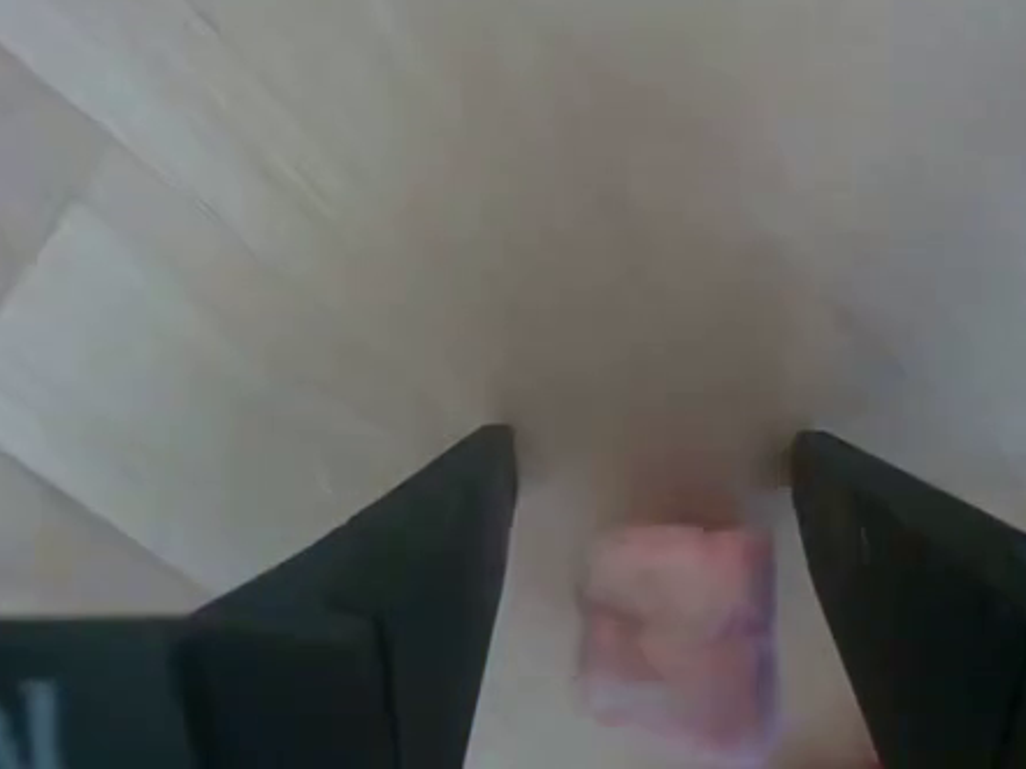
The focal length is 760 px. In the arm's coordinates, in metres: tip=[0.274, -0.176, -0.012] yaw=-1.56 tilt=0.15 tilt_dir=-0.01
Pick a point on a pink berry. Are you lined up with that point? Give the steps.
Pink berry: at (678, 628)
Spot straight below the gripper: (663, 479)
Offset right in the picture ≈ 0.002 m
Offset up in the picture ≈ -0.017 m
Picture right, in the arm's axes = (cos(yaw), sin(yaw)) = (cos(-1.56), sin(-1.56)) = (0.011, -1.000)
Picture up, in the arm's axes = (-sin(yaw), cos(yaw)) = (1.000, 0.011)
Move = offset right * picture right + offset up * picture up = 0.002 * (0.011, -1.000) + (-0.017) * (1.000, 0.011) = (-0.017, -0.002) m
Target = tip + move = (0.274, -0.176) + (-0.017, -0.002) = (0.257, -0.178) m
Length of the move = sqrt((-0.017)^2 + (-0.002)^2) = 0.017 m
Lined up (within 0.02 m)? 0.017 < 0.02, so yes
